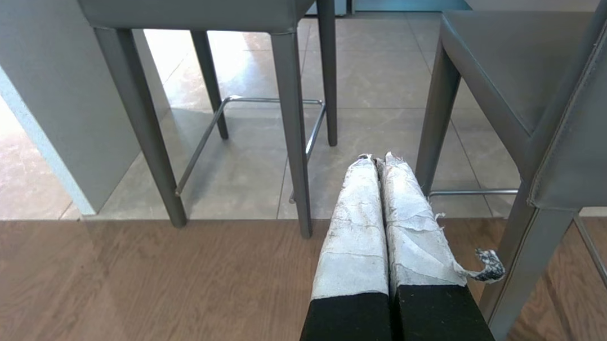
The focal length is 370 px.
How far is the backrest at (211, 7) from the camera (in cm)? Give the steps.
Real size ≈ 36.3 cm
Edges: (81, 7), (295, 7)
Apparent size = 295 − 81 = 214 px
Depth = focal length × real size ÷ apparent size = 370 × 36.3 ÷ 214 = 62.8 cm
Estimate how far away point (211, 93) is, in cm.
114.6
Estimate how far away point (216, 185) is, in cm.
108.5
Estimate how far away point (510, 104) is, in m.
0.35
